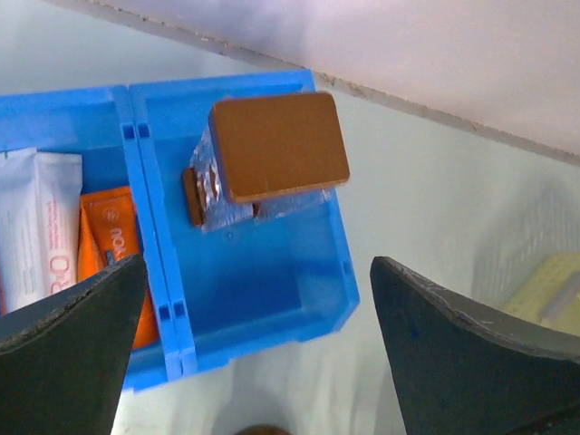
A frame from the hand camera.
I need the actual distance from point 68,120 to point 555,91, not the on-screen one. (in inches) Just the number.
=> 20.0
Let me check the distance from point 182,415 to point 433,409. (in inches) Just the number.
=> 13.6
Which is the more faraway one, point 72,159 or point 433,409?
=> point 72,159
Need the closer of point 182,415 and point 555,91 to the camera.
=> point 182,415
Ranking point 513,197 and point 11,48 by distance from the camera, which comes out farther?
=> point 513,197
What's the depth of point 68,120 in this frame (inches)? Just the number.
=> 11.7
